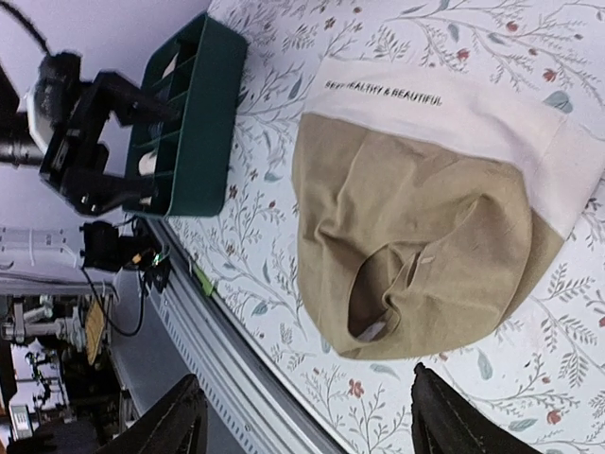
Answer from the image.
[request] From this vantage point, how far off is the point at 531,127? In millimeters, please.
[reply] 191 mm
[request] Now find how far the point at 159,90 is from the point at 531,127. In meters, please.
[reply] 0.560 m
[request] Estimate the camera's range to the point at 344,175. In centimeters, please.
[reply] 28.5 cm
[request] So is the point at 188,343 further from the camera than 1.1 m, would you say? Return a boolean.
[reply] false
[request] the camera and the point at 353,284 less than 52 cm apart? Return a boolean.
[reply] true
